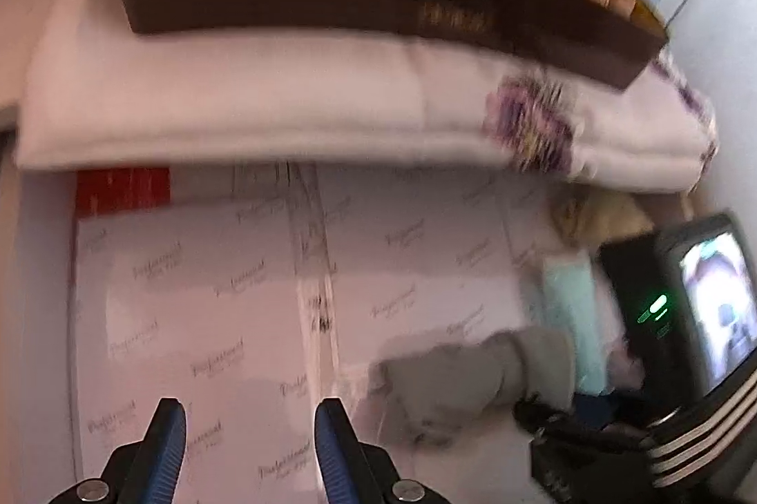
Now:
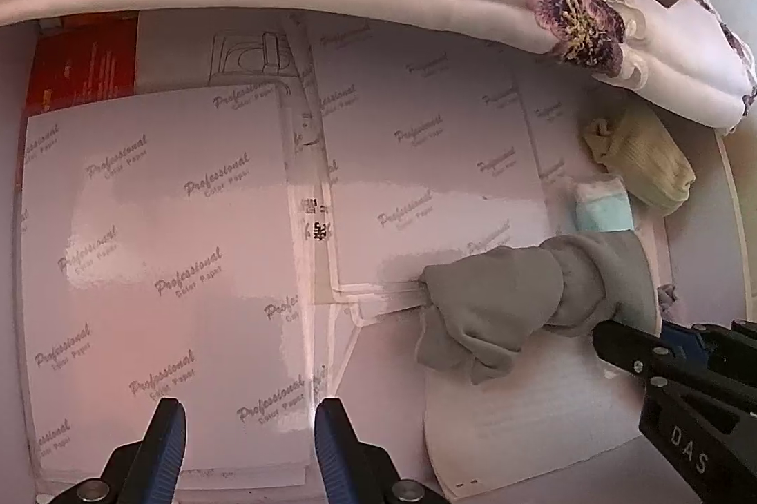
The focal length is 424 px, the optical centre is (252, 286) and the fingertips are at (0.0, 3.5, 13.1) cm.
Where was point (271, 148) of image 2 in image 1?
[284, 255]
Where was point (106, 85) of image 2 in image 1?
[144, 195]
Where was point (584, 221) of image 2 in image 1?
[549, 298]
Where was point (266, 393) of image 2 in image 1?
[281, 454]
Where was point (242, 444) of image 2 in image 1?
[262, 497]
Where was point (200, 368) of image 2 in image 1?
[227, 435]
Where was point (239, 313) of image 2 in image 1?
[259, 391]
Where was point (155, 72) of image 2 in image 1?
[186, 185]
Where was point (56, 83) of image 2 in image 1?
[101, 190]
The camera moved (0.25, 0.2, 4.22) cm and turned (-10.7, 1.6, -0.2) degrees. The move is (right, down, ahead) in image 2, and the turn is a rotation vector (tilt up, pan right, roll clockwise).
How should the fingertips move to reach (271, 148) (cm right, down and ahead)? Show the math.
Same point in image 1: (284, 255)
Lens distortion: too large to triangulate
Estimated depth ≈ 18.4 cm
Right of the camera ≈ 0.9 cm
Down from the camera ≈ -6.2 cm
Offset = (right, down, depth) - fingertips = (0.9, -6.2, 18.4) - (0.0, 3.5, 13.1) = (0.9, -9.7, 5.3) cm
Between the fingers? no
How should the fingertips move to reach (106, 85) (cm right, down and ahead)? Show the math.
Same point in image 1: (144, 195)
Lens distortion: too large to triangulate
Estimated depth ≈ 18.5 cm
Right of the camera ≈ -7.3 cm
Down from the camera ≈ -10.0 cm
Offset = (right, down, depth) - fingertips = (-7.3, -10.0, 18.5) - (0.0, 3.5, 13.1) = (-7.3, -13.5, 5.4) cm
Between the fingers? no
